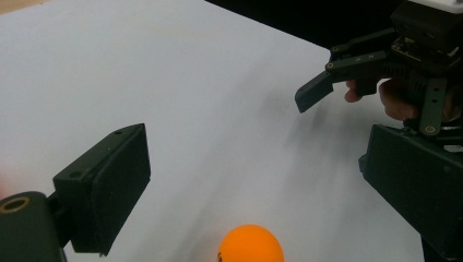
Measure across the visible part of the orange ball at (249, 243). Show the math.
Real size ≈ 3.4 cm
Edge pixels: (221, 243), (279, 243)
Apparent size = 279 - 221 = 58 px
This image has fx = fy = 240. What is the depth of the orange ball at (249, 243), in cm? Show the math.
Distance = focal length · real size / apparent size = 240 · 3.4 / 58 = 14.1 cm
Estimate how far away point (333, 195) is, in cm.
20.7
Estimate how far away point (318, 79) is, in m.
0.218
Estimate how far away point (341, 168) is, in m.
0.229
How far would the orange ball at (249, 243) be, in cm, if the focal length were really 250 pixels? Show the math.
Distance = focal length · real size / apparent size = 250 · 3.4 / 58 = 14.7 cm
